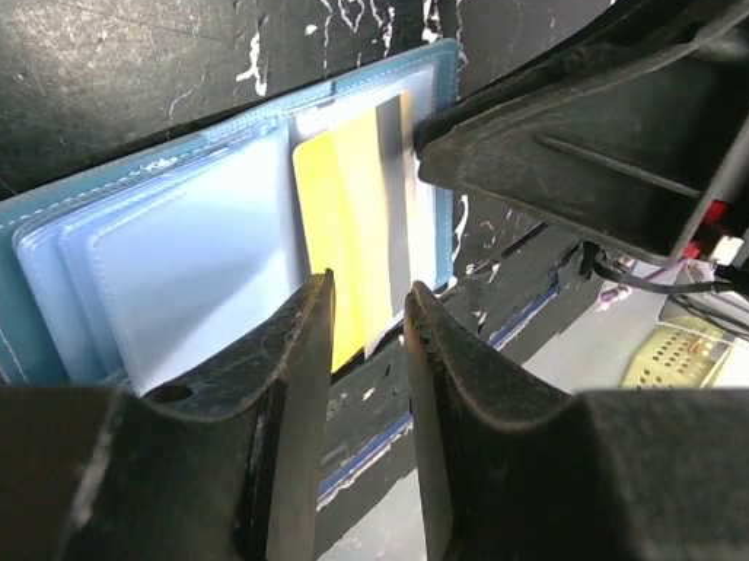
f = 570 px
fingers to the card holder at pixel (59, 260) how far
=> Around 7.2 centimeters.
